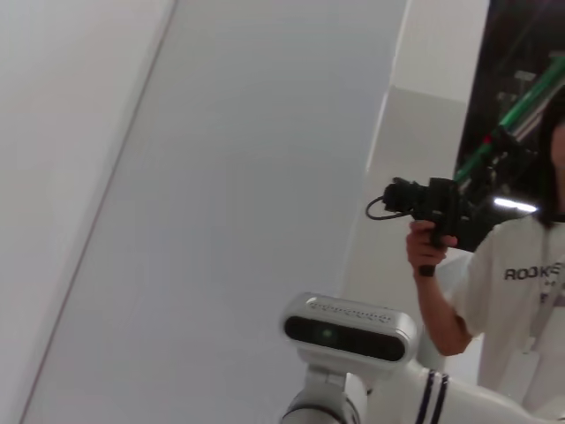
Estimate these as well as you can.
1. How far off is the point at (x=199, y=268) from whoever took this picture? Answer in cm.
It's 80.7 cm away.
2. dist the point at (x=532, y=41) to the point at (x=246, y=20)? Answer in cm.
Somewhere around 462.3 cm.
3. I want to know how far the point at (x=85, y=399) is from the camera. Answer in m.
Roughly 0.770 m.
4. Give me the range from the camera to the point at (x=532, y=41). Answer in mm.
I'd say 4755 mm.
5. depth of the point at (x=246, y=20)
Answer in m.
0.918 m, roughly.
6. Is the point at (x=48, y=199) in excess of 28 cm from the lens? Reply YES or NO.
YES
